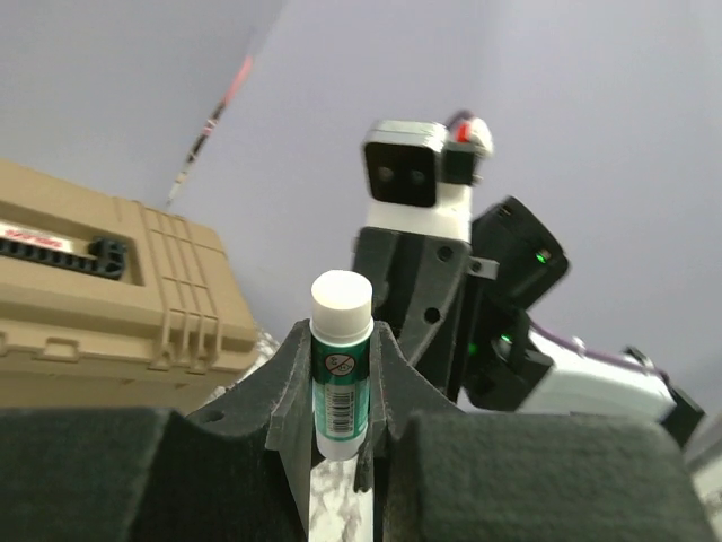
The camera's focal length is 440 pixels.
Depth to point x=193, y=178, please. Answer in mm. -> Looks like 947 mm.
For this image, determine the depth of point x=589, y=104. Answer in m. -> Somewhere near 0.679 m.
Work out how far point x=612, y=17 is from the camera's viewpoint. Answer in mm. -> It's roughly 642 mm from the lens.
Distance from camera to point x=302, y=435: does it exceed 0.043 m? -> Yes
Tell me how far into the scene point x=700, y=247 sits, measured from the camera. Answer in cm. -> Roughly 66.9 cm.
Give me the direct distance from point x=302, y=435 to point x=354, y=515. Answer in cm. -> Estimated: 67.2 cm.
